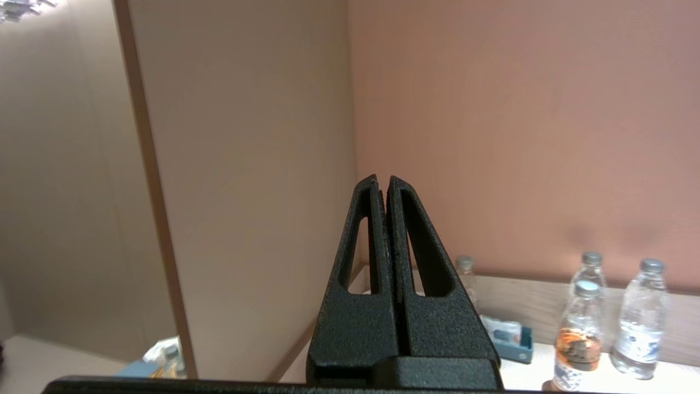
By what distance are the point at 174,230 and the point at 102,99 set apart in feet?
2.717

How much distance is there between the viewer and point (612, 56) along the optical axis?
24.04 inches

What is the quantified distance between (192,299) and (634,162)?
757 mm

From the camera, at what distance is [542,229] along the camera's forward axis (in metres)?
0.730

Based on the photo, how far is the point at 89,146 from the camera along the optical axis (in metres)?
1.013

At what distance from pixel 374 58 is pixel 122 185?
0.805 metres

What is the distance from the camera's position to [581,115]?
2.134 ft

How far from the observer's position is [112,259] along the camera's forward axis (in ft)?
3.720

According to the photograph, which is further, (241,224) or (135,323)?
(135,323)

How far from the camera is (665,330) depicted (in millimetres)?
688

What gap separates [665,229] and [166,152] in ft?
2.738

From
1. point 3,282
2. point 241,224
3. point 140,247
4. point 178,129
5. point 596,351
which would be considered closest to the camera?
point 178,129

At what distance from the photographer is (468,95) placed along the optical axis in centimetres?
70.0

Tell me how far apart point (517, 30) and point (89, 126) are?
1.103 metres

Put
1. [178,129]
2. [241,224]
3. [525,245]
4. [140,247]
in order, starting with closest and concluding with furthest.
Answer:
[178,129], [241,224], [525,245], [140,247]

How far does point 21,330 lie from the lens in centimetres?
148.7

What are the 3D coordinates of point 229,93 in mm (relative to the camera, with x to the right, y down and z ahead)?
(-144, -126, 414)

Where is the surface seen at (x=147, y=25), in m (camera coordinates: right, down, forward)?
(-0.182, -0.156, 0.312)

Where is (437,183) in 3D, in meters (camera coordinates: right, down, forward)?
(0.184, -0.039, 0.771)

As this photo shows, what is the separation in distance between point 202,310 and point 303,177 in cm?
26.7

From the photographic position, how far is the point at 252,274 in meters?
0.473

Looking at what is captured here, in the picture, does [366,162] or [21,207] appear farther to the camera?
[21,207]
